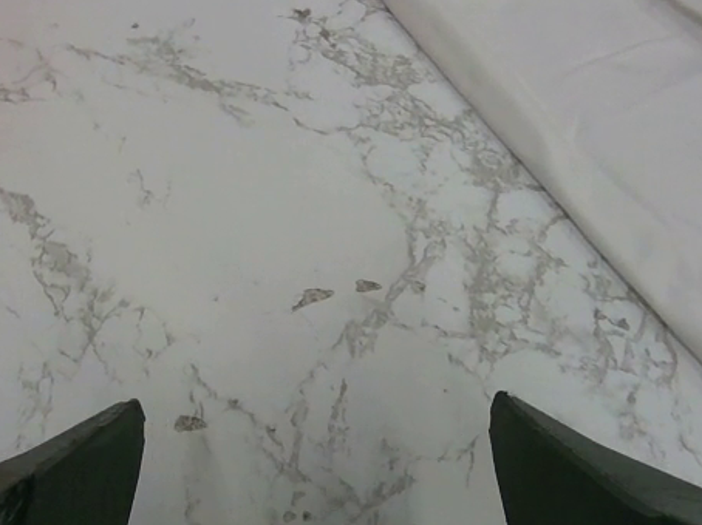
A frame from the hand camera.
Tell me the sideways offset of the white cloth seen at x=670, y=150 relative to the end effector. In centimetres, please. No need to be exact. right: 14
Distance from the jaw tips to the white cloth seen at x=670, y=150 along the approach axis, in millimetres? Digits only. 134
